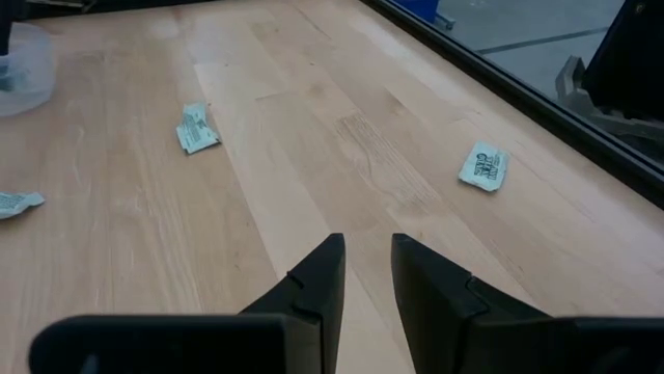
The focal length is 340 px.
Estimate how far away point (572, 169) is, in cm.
29.6
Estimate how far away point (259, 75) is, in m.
0.39
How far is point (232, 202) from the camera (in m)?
0.25
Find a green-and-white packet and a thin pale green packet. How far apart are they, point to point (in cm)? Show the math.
Green-and-white packet: pixel (197, 136), depth ≈ 30.1 cm
Thin pale green packet: pixel (485, 165), depth ≈ 29.3 cm
Gap across the image ≈ 25.7 cm
Depth gap = 30.1 - 29.3 = 0.8 cm
Straight-line distance = sqrt(gap across the image^2 + depth gap^2) = sqrt(25.7^2 + 0.8^2) = 25.7 cm
